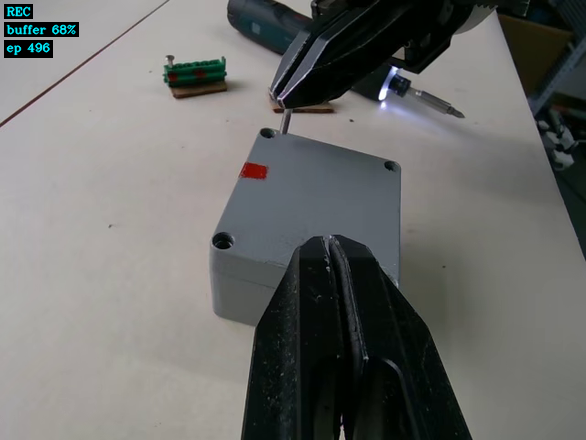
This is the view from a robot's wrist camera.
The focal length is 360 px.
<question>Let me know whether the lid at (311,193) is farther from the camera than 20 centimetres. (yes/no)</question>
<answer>No</answer>
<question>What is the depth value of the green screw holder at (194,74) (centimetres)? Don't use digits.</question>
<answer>Twenty-seven centimetres</answer>
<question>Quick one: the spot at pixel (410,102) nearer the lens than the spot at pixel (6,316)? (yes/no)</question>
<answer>No</answer>
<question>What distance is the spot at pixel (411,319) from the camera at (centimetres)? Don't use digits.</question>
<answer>Seven centimetres</answer>
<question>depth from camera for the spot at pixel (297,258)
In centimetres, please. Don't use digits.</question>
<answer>Eight centimetres</answer>
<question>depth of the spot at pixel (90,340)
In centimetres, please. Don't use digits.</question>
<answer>Sixteen centimetres</answer>
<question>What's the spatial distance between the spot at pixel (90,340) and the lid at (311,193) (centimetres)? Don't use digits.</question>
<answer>Twelve centimetres</answer>
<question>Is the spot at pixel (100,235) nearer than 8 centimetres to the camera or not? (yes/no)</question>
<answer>No</answer>
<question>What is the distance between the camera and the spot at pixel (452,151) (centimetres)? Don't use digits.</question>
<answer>Twenty-nine centimetres</answer>
